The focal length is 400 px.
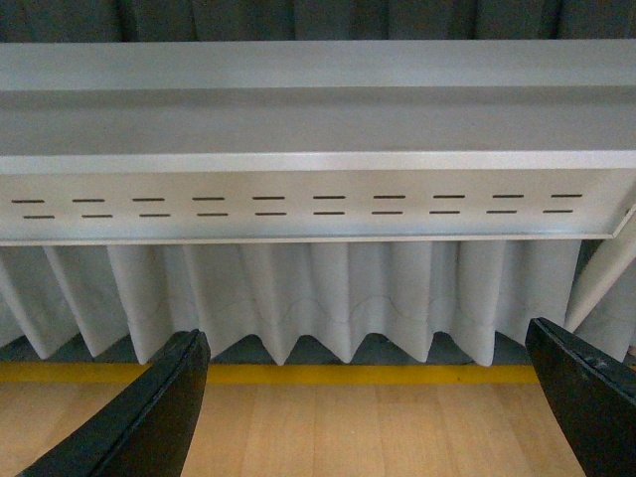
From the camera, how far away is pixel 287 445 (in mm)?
672

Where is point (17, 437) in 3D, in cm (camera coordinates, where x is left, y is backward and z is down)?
(52.1, -68.0, 33.7)

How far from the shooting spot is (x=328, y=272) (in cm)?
68.7

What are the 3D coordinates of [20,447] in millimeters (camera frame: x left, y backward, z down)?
(506, -667, 348)

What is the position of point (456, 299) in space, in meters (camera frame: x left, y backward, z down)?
(-0.269, -0.767, 0.110)

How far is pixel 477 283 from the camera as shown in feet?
2.269

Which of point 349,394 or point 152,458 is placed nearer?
point 152,458

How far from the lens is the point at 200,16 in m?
0.537

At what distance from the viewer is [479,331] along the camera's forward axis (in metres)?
0.728

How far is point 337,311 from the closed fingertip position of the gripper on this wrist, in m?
0.643

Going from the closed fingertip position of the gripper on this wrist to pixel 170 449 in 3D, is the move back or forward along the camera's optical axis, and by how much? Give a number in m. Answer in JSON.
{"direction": "back", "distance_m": 0.020}

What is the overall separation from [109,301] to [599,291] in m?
0.910

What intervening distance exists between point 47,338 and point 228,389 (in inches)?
14.47

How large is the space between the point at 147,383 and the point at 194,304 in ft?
2.429

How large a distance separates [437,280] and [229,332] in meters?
0.422

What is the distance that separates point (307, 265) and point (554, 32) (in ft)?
1.737

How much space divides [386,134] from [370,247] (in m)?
0.328

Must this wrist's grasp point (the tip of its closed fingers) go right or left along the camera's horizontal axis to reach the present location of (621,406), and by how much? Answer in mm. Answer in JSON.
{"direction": "right", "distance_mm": 46}

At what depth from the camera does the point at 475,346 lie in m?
0.715

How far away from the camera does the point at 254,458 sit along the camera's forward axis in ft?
2.144

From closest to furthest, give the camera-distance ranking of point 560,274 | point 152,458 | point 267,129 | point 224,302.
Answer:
point 152,458
point 267,129
point 560,274
point 224,302

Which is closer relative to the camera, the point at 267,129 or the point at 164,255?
the point at 267,129

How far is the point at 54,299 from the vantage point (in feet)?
2.552

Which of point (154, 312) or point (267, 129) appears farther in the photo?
point (154, 312)

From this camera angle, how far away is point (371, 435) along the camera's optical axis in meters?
0.686

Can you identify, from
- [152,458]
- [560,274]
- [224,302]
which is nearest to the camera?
[152,458]

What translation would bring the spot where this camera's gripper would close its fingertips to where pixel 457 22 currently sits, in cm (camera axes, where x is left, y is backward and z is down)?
(-18.9, -45.3, -33.4)
